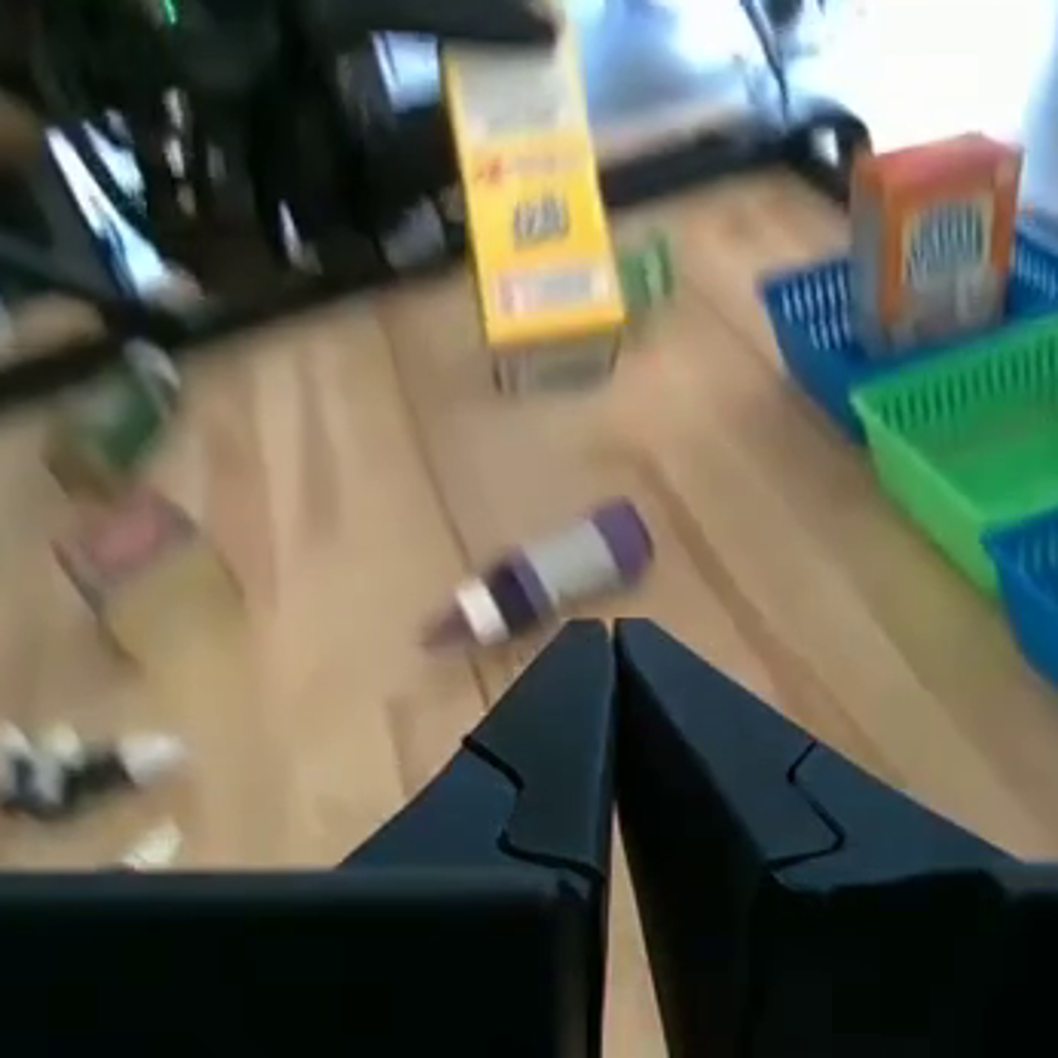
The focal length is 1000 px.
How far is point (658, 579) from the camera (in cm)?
48.8
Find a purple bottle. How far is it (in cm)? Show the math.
Pixel: (545, 579)
Edge pixels: (422, 642), (647, 530)
Size in the image = √((647 - 422)² + (642 - 530)²) = 251 px
Actual size ≈ 11.9 cm
Depth = focal length · actual size / size in the image = 1000 · 11.9 / 251 = 47.4 cm
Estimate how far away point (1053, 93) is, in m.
2.745
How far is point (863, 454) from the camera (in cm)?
52.6
